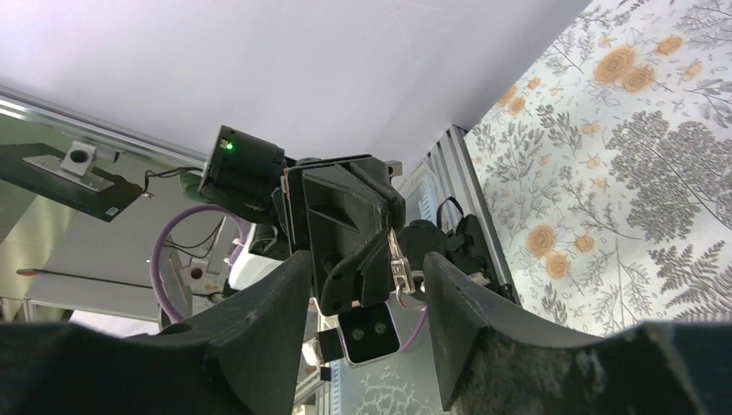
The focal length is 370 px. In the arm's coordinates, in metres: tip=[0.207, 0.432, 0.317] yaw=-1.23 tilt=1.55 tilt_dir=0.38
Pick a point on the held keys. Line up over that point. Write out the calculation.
Held keys: pixel (398, 264)
Spot straight below the gripper: (728, 366)
Offset right in the picture ≈ -0.063 m
Offset up in the picture ≈ 0.046 m
Picture right, in the arm's axes = (cos(yaw), sin(yaw)) = (cos(-1.23), sin(-1.23)) = (0.334, -0.942)
Picture up, in the arm's axes = (-sin(yaw), cos(yaw)) = (0.942, 0.334)
Move = offset right × picture right + offset up × picture up = -0.063 × (0.334, -0.942) + 0.046 × (0.942, 0.334) = (0.022, 0.075) m
Target = tip + move = (0.207, 0.432) + (0.022, 0.075) = (0.229, 0.507) m
Length of the move = √(0.022² + 0.075²) = 0.078 m
Lined up to begin with (within 0.02 m)? 0.078 ≥ 0.02, so no
